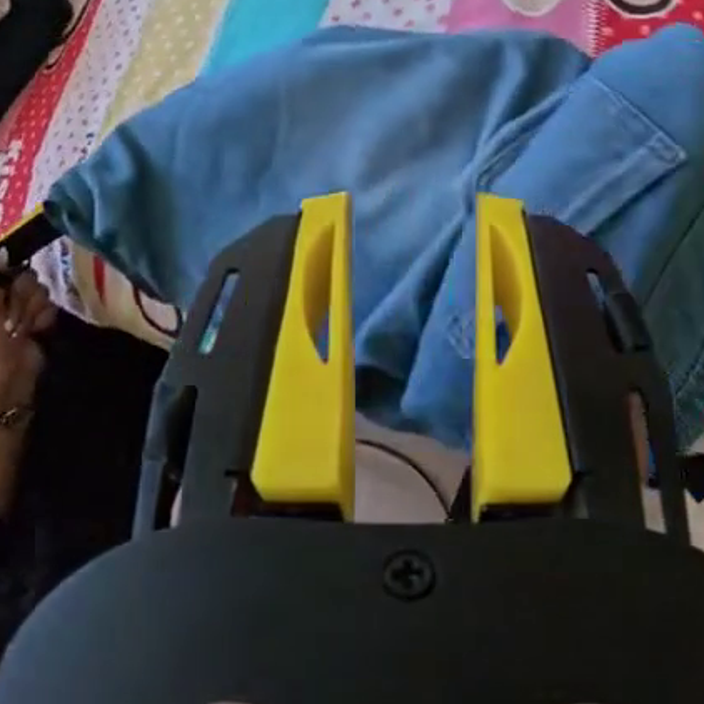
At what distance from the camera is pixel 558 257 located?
3.55 inches

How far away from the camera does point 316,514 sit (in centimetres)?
7.0

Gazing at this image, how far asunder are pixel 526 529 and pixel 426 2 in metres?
0.370

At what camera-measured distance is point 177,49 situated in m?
0.375

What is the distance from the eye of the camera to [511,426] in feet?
0.233

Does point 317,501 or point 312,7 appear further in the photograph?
point 312,7

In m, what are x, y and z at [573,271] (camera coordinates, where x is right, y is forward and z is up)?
(0.045, 0.088, 0.015)

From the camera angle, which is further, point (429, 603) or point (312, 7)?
point (312, 7)

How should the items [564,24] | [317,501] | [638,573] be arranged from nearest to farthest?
1. [638,573]
2. [317,501]
3. [564,24]

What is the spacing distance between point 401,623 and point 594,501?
0.032 meters

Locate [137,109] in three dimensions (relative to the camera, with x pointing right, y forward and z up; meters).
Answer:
(-0.216, 0.391, 0.219)

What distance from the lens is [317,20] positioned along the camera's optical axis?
322 millimetres

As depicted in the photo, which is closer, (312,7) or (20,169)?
(312,7)

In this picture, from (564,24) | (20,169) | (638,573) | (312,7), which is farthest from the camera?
(20,169)

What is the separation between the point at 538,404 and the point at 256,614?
50mm

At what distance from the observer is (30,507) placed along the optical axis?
0.442 meters

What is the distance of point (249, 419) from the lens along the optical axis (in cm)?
7.6

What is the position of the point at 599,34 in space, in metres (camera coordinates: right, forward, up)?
(0.170, 0.240, 0.210)

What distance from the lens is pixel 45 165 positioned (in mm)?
440

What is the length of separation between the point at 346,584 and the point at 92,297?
0.470 metres

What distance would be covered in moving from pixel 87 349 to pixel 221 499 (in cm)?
55.2

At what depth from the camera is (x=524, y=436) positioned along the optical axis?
0.070 meters
